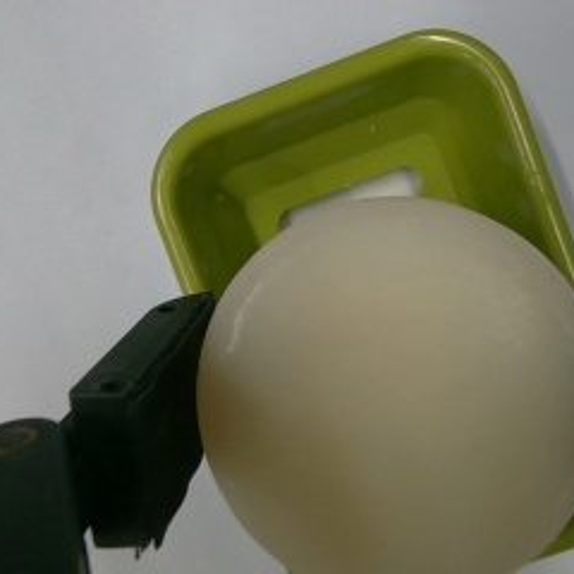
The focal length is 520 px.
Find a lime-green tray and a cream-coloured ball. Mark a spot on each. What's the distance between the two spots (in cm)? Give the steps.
Lime-green tray: at (412, 106), depth ≈ 14.5 cm
Cream-coloured ball: at (405, 400), depth ≈ 7.6 cm
Difference in the image plane ≈ 6.8 cm
Depth difference = 14.5 − 7.6 = 6.9 cm
Straight-line distance = √(difference in the image plane² + depth difference²) = √(6.8² + 6.9²) = 9.7 cm
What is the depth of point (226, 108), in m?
0.128
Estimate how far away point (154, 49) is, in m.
0.159
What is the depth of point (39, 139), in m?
0.162
